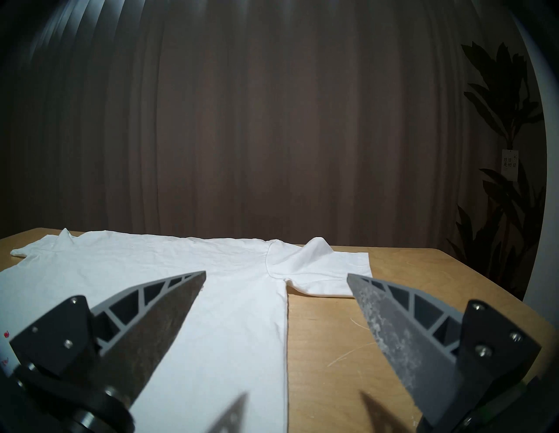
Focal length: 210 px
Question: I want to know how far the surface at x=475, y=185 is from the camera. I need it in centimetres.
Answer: 92.2

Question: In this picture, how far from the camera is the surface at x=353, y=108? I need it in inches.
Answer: 36.3

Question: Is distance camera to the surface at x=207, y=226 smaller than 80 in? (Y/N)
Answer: Y

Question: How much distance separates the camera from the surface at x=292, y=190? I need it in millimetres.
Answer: 1037

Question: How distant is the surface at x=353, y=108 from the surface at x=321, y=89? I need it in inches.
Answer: 6.7

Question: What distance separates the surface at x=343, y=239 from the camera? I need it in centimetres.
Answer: 104.3

